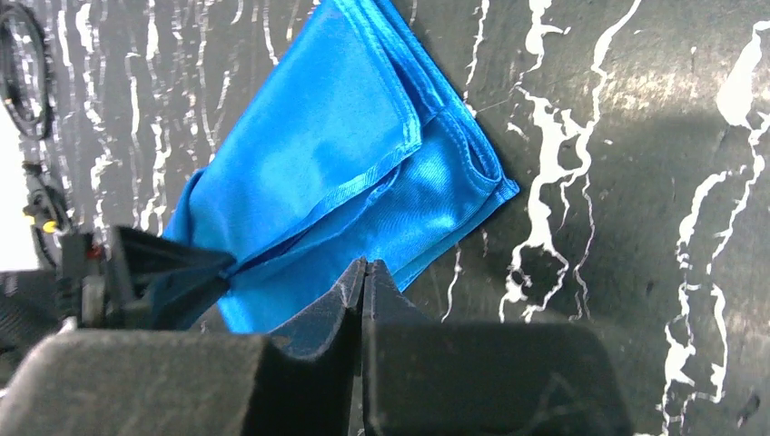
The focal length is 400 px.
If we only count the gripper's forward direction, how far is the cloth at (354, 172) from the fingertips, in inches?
2.8
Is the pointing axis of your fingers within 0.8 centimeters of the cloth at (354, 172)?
nope
